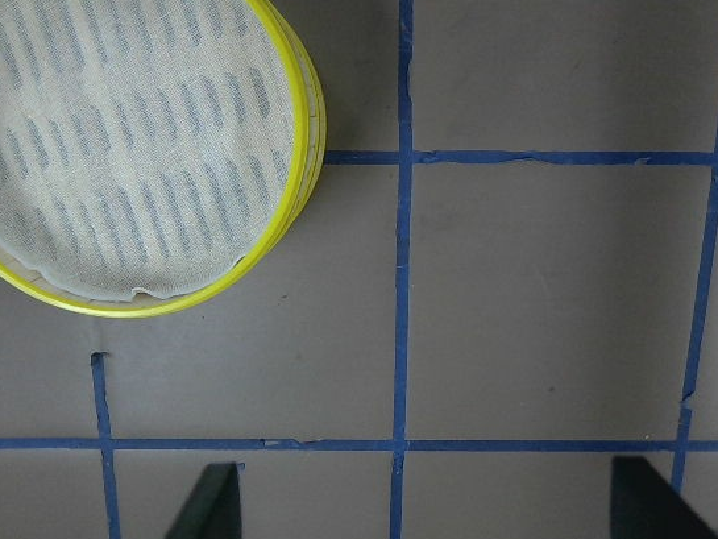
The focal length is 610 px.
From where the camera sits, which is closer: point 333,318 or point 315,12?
point 315,12

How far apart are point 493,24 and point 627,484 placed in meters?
0.366

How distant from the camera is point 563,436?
50.2 cm

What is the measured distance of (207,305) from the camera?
18.94 inches

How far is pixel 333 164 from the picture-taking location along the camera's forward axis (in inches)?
17.80

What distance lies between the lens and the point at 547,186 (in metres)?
0.452

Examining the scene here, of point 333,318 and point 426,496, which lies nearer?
point 333,318

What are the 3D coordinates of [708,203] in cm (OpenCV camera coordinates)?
(26.2, -5.0, 45.1)

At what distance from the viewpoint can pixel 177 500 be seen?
1.708 feet

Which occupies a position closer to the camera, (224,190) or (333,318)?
(224,190)

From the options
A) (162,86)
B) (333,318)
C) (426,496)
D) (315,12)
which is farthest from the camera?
(426,496)

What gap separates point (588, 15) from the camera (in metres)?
0.422

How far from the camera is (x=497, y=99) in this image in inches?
17.23

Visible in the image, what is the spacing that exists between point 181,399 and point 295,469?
11.1 centimetres

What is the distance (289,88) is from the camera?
1.154 ft

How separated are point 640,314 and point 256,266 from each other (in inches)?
11.89

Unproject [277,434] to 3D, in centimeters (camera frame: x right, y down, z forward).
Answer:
(-6.7, 13.5, 50.7)

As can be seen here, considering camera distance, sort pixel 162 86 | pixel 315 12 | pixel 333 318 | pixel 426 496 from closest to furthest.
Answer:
pixel 162 86 → pixel 315 12 → pixel 333 318 → pixel 426 496

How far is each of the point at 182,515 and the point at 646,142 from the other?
427 mm

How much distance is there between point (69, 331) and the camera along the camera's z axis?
48.9cm

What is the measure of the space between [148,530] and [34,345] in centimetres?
18.2

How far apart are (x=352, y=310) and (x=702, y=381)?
0.288m

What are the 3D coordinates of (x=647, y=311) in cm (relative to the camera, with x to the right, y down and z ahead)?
(22.6, 3.3, 47.4)
